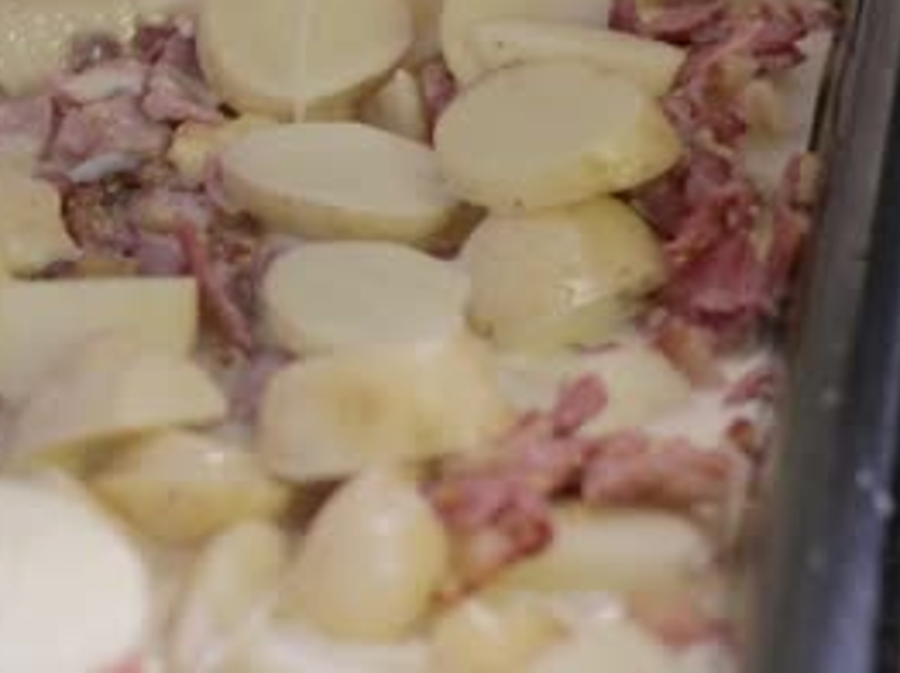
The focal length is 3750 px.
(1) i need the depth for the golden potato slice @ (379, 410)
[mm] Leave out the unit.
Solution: 707
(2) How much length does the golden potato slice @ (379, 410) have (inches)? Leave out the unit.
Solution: 1.8
